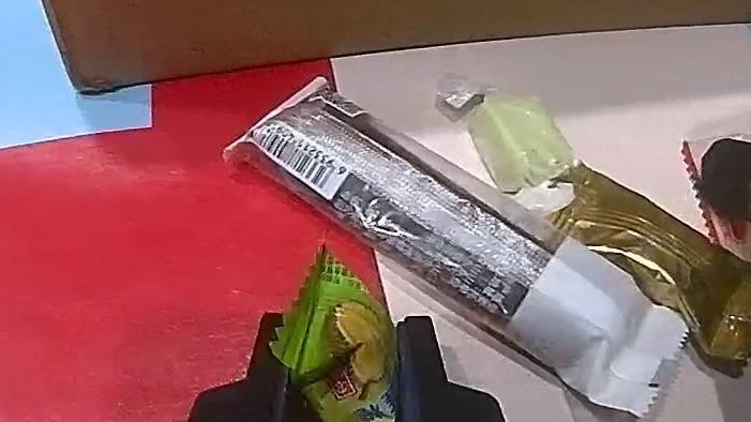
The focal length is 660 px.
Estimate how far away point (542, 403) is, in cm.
12.2
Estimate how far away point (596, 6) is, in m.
0.17
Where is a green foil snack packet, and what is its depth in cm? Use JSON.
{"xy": [338, 332], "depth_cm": 10.4}
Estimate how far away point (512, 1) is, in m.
0.17
